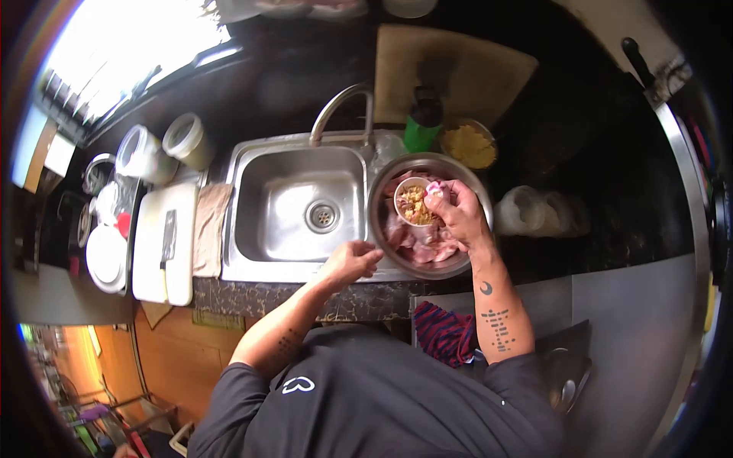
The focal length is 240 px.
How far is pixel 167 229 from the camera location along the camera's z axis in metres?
0.558

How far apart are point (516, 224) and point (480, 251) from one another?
264 millimetres

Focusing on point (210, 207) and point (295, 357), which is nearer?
point (295, 357)

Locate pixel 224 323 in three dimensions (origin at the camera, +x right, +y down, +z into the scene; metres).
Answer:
(-0.985, 0.624, 1.293)

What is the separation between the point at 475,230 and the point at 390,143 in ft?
1.075

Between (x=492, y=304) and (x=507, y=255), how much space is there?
31.5 centimetres

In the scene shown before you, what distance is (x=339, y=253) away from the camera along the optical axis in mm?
413

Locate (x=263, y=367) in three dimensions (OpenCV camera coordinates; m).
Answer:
(-0.162, 0.209, 0.290)

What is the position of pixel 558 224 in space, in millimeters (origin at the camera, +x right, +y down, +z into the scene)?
(526, -21, 495)

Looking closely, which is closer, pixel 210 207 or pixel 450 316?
pixel 450 316

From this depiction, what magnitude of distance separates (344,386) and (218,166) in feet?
2.360

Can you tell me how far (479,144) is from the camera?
0.587 m

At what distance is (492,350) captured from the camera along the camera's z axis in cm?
31.5

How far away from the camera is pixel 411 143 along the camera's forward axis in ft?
1.764

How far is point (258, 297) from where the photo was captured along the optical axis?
557mm

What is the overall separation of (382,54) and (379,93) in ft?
0.408

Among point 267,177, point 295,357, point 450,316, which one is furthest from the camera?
point 267,177

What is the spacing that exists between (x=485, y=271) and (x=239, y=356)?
40.7cm

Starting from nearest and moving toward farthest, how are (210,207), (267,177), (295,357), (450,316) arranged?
1. (295,357)
2. (450,316)
3. (210,207)
4. (267,177)

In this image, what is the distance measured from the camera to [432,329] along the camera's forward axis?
1.581 feet

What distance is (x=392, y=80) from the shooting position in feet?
1.570

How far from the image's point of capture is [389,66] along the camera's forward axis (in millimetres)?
438
